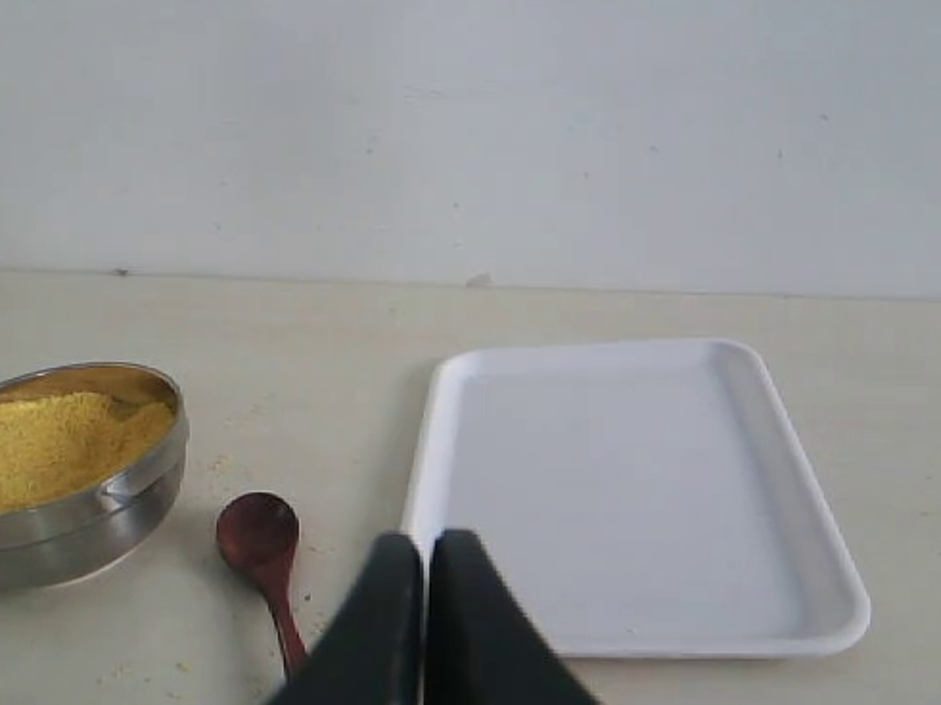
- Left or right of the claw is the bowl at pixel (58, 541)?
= left
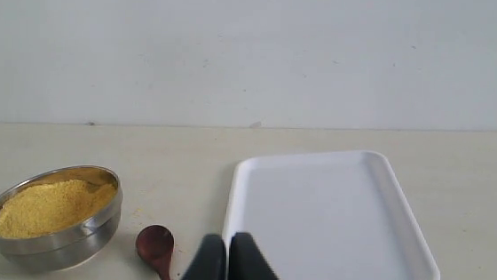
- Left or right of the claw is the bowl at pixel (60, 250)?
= left
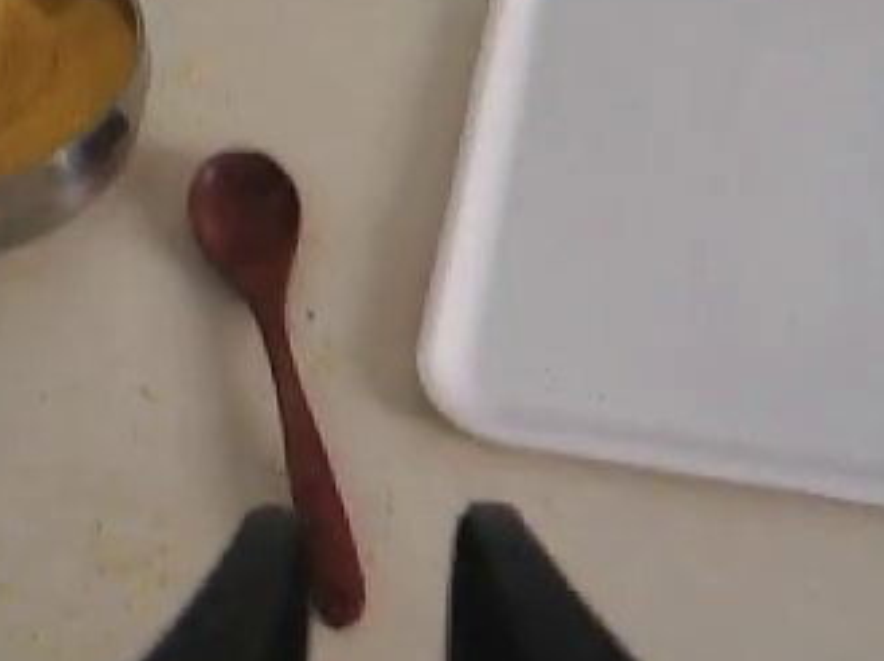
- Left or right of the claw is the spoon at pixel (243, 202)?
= left
